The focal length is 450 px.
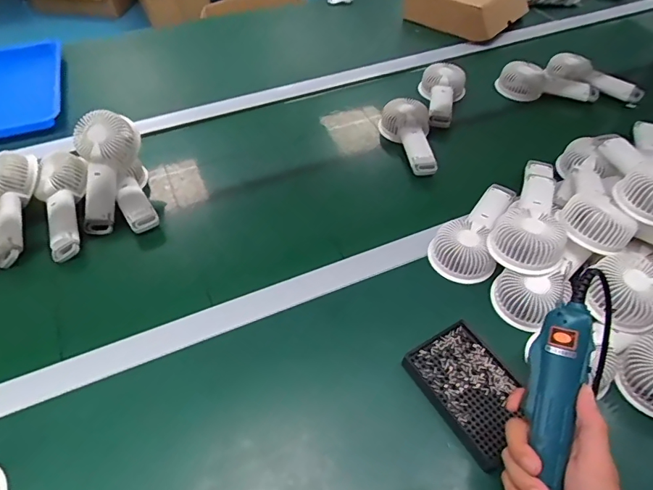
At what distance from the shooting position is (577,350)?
367mm

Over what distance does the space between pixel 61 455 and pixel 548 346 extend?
47.4cm

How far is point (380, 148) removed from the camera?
0.789 metres

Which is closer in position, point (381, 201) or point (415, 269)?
point (415, 269)

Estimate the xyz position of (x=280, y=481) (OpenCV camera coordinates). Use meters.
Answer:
(-0.045, 0.232, 0.437)

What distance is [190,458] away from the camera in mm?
448

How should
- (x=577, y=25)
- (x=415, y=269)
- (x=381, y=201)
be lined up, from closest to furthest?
(x=415, y=269) < (x=381, y=201) < (x=577, y=25)

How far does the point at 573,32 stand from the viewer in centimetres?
110.3

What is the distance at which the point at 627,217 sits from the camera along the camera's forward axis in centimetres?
52.9

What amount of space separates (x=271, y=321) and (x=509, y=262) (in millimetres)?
295

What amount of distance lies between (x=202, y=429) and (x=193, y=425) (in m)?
0.010

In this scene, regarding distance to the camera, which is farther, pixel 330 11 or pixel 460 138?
pixel 330 11

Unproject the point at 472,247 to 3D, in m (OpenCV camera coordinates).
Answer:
(0.188, 0.003, 0.571)

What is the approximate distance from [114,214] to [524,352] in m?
0.573

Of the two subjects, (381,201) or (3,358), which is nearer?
(3,358)

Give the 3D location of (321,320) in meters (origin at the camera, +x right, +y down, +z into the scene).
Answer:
(-0.006, 0.091, 0.539)

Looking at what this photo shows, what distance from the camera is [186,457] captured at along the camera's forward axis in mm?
448

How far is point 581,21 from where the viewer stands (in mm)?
1089

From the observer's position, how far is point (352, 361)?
1.680 feet

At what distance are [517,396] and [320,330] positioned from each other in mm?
224

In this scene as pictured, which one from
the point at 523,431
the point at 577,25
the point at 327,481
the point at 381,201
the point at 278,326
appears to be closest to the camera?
the point at 523,431

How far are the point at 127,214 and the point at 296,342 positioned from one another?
313 mm

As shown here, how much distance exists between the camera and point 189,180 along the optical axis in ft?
2.367
